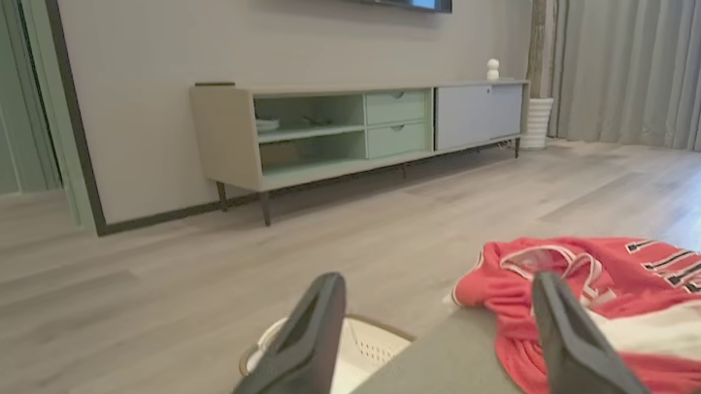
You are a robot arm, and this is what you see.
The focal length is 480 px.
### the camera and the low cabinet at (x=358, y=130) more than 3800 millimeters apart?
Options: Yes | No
No

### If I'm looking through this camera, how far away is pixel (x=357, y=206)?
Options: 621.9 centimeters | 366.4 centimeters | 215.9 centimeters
215.9 centimeters

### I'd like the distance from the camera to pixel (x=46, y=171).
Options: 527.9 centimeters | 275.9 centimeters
275.9 centimeters

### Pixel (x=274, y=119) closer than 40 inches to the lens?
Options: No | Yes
No

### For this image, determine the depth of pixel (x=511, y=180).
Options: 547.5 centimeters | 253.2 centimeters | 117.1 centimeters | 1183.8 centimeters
253.2 centimeters

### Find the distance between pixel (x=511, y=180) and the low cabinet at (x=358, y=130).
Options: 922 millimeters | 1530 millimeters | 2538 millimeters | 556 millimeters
922 millimeters

